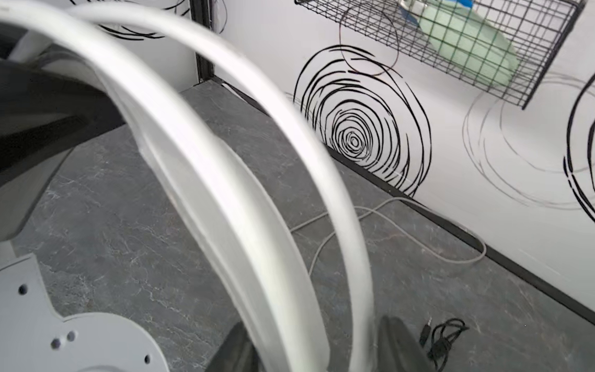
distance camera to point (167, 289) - 486 mm
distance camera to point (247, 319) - 89 mm
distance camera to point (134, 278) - 493 mm
